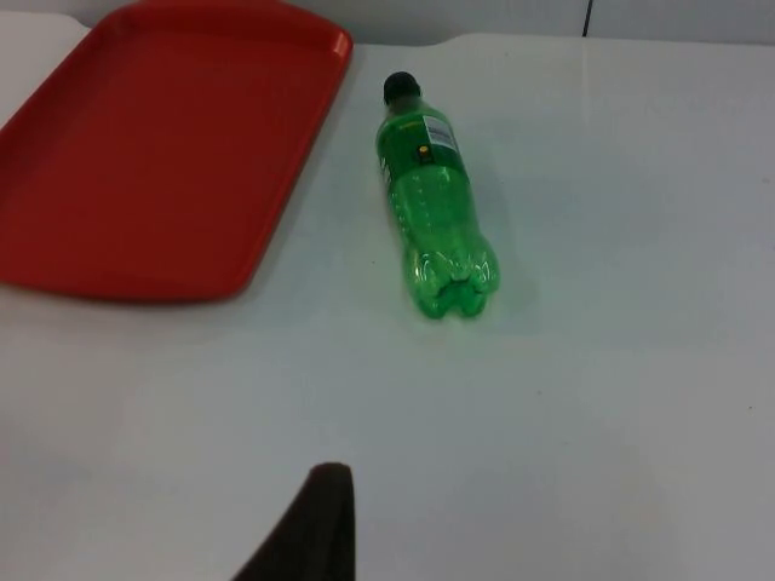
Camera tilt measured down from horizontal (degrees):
49
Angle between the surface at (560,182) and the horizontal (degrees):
0
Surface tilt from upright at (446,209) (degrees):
77
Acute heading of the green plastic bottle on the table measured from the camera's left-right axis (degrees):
79
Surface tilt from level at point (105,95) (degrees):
0
